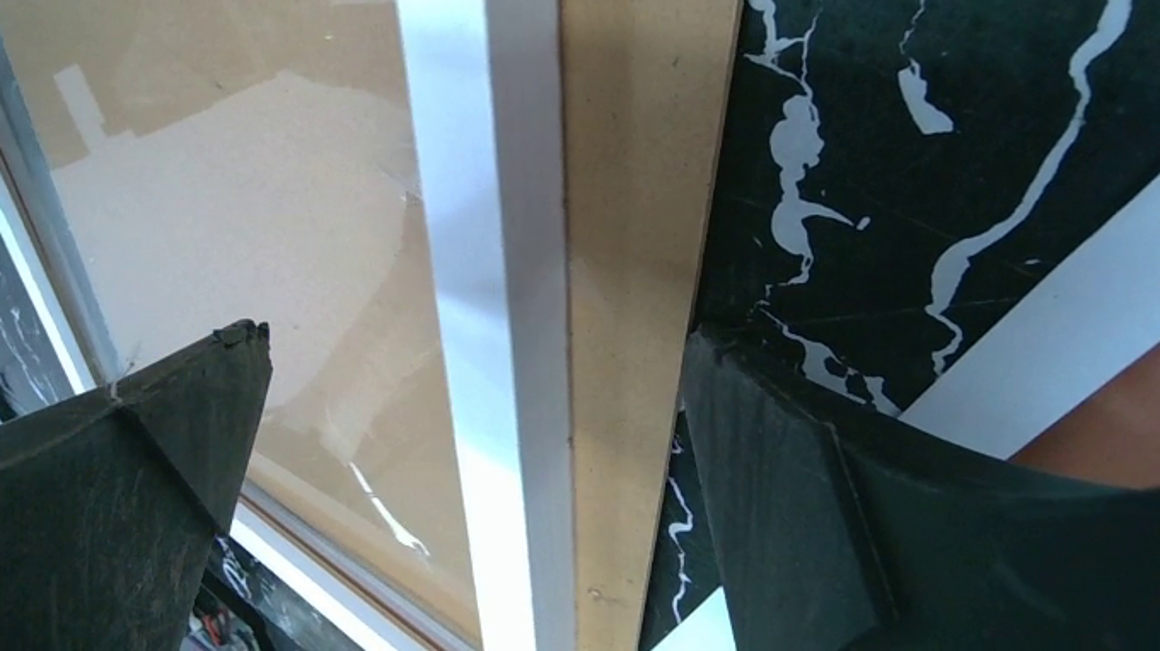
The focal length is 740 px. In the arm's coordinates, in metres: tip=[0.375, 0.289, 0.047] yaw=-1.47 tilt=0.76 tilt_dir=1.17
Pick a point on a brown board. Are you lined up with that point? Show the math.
Brown board: pixel (640, 172)
Spot straight below the gripper: (484, 327)
Gap right in the image: about 0.020 m
Gap up in the image: about 0.033 m
Image right, in the arm's axes = (cos(yaw), sin(yaw)) = (cos(-1.47), sin(-1.47)) = (0.101, -0.995)
Image up, in the arm's axes = (-sin(yaw), cos(yaw)) = (0.995, 0.101)
Move = gap right * image right + gap up * image up = 0.020 * (0.101, -0.995) + 0.033 * (0.995, 0.101) = (0.035, -0.017) m
Target = tip + move = (0.375, 0.289) + (0.035, -0.017) = (0.410, 0.272) m
Length of the move = sqrt(0.035^2 + (-0.017)^2) = 0.039 m
Lined up (within 0.02 m)? 0.039 >= 0.02, so no
